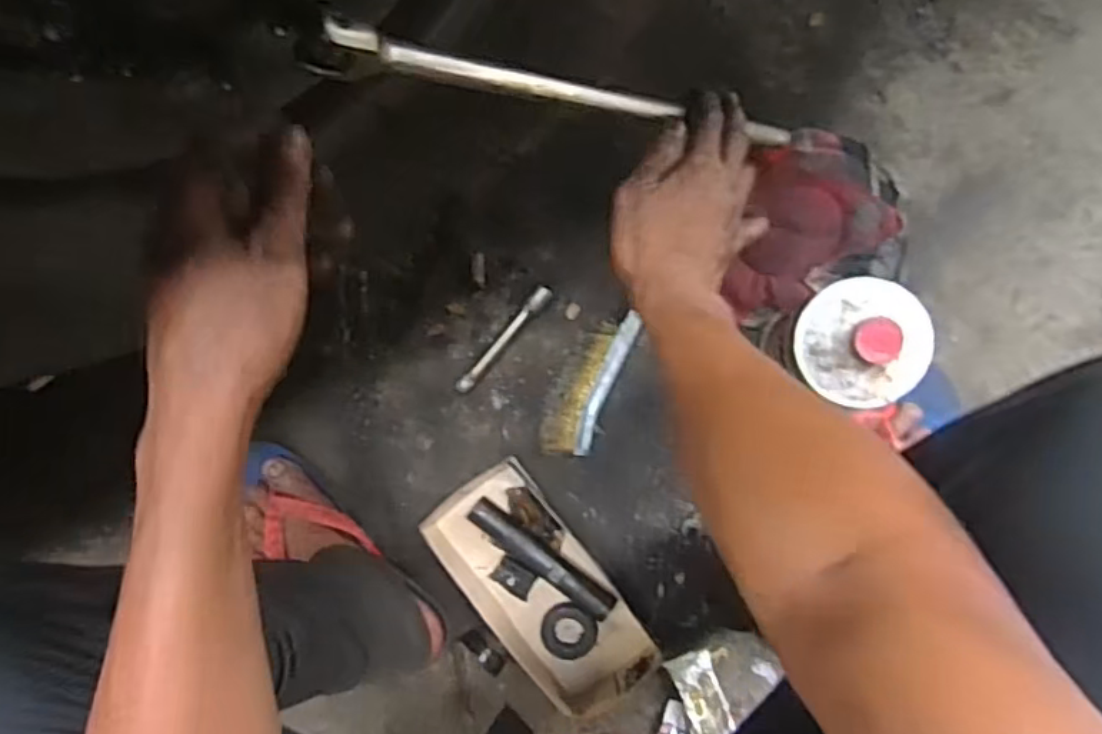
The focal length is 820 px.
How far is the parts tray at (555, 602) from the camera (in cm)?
76.4
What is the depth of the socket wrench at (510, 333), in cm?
76.3
